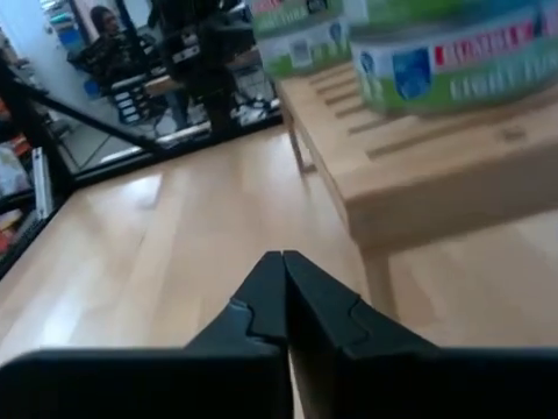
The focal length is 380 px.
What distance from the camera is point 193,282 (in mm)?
413

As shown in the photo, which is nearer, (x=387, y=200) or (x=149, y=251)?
(x=387, y=200)

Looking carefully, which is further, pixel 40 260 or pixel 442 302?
pixel 40 260

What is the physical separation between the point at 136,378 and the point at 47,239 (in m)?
0.713

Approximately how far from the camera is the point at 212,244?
47.0cm

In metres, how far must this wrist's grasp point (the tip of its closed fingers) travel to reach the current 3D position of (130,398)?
0.076

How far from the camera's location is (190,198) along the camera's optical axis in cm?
61.4

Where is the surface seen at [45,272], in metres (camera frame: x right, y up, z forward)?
(-0.335, -0.091, 0.512)

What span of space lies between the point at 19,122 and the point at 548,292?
82.6 cm

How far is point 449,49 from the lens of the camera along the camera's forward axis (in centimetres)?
15.3

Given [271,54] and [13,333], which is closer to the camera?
[271,54]

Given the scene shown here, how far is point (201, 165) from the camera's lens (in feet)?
2.405

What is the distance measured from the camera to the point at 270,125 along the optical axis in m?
0.786

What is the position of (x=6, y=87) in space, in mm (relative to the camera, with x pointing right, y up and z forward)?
(-504, 225, 647)

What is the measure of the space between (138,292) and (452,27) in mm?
388

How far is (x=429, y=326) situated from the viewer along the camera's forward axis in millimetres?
295

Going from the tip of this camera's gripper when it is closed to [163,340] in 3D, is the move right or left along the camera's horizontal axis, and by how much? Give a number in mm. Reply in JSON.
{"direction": "left", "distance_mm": 107}

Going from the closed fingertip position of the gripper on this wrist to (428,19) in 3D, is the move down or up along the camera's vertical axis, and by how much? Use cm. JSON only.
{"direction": "up", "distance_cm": 9.1}

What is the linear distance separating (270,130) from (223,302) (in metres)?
0.500

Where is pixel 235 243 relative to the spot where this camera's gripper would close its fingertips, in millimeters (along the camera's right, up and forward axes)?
(-53, -23, 350)

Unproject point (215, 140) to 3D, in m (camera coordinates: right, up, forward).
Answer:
(-0.135, 0.145, 0.789)

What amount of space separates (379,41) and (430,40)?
0.021m

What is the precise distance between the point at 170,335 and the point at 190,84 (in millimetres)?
359

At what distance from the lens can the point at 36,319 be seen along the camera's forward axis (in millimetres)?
419

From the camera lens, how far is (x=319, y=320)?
0.069 meters

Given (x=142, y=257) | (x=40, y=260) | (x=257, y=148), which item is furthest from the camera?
(x=257, y=148)

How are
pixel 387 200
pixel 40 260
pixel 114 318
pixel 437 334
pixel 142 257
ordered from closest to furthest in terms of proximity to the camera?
pixel 387 200
pixel 437 334
pixel 114 318
pixel 142 257
pixel 40 260
